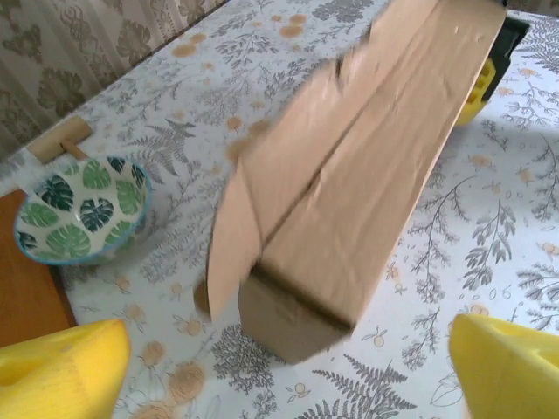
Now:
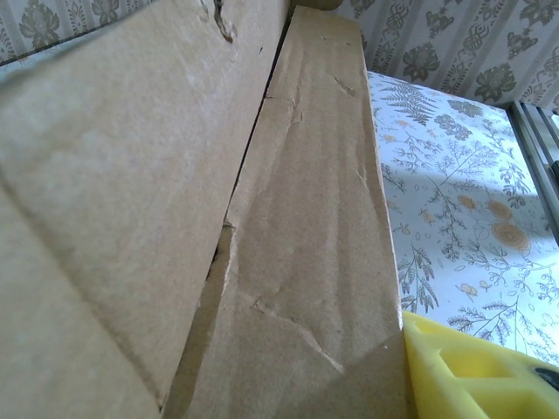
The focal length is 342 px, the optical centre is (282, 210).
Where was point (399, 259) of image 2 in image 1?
[482, 214]
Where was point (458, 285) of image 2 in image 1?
[540, 243]
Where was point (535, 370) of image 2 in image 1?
on the gripper
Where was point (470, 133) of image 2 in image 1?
out of view
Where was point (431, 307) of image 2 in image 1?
[502, 259]
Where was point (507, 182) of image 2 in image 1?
out of view
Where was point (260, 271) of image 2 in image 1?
[317, 208]
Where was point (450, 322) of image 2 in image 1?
[518, 274]
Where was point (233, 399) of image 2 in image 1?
[295, 260]
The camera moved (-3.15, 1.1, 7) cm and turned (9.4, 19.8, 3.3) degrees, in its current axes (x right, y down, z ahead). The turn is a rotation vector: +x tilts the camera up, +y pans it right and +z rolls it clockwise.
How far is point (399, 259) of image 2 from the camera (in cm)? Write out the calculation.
Match in image 1: (482, 214)
Lens distortion: small
Without the rotation = (482, 214) rotated by (-9.4, -19.8, -3.3) degrees = (348, 260)
Disparity in x = 348 - 399 = -51 px
Pixels from centre = 348 - 282 = 66 px
Depth = (focal length × move right - pixels from centre × move ahead) / disparity = (342 × (-3.15) - 66 × 7) / (-51) = (-1077.3 - 462) / (-51) = -1539.3 / (-51) = 30.2 cm
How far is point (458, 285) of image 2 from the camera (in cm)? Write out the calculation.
Match in image 1: (540, 243)
Lens distortion: small
Without the rotation = (540, 243) rotated by (-9.4, -19.8, -3.3) degrees = (394, 281)
Disparity in x = 394 - 458 = -64 px
Pixels from centre = 394 - 282 = 112 px
Depth = (focal length × move right - pixels from centre × move ahead) / disparity = (342 × (-3.15) - 112 × 7) / (-64) = (-1077.3 - 784) / (-64) = -1861.3 / (-64) = 29.1 cm
